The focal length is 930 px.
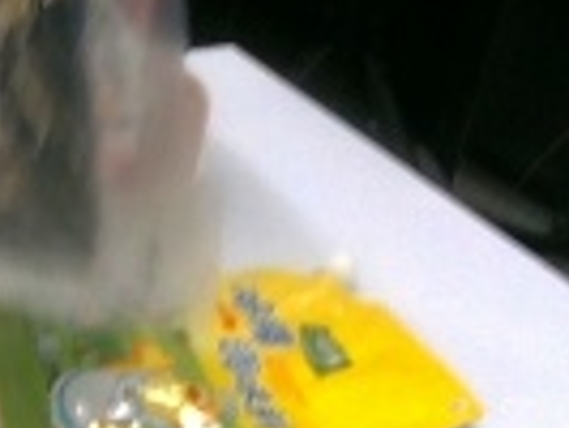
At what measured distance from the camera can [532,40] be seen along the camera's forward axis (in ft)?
5.262

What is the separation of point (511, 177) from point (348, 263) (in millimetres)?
1289

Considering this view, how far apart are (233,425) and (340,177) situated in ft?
0.866

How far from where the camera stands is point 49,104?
20.1 cm

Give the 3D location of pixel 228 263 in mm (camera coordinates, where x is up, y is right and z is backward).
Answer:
(-28, -32, -514)

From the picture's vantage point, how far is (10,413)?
1.218ft

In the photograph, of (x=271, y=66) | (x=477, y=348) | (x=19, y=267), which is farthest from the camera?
(x=271, y=66)

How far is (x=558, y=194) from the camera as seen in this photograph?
5.562 ft

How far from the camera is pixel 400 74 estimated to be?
173.7 cm

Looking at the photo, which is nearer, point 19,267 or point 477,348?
point 19,267

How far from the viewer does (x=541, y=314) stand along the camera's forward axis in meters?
0.519

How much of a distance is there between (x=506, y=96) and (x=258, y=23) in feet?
1.488

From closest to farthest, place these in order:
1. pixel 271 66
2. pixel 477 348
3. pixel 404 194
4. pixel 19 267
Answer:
pixel 19 267 → pixel 477 348 → pixel 404 194 → pixel 271 66

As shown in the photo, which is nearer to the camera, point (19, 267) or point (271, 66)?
point (19, 267)

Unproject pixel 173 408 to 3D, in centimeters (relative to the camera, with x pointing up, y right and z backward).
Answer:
(-8.1, -4.7, -38.1)

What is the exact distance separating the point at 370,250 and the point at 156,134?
0.349 m

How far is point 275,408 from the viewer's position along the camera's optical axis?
40.2 centimetres

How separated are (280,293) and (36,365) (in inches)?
5.31

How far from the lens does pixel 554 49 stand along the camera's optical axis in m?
1.587

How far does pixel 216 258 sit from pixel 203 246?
0.012 m

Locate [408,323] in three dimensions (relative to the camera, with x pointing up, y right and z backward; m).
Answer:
(-0.058, 0.064, -0.492)

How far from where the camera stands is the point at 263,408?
0.399 metres
